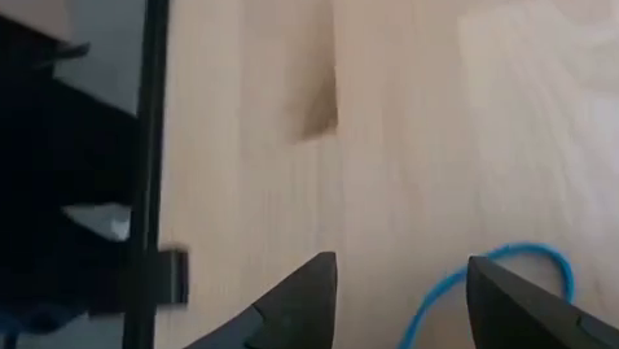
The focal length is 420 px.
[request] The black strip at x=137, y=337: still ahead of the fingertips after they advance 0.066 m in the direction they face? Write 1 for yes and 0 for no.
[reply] 0
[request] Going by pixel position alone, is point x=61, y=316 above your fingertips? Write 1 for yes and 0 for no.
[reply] 0
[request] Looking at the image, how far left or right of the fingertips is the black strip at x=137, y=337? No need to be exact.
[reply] 0.11 m to the left
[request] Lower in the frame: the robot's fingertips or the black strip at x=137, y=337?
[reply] the black strip at x=137, y=337
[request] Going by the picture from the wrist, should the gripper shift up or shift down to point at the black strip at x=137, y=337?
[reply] down
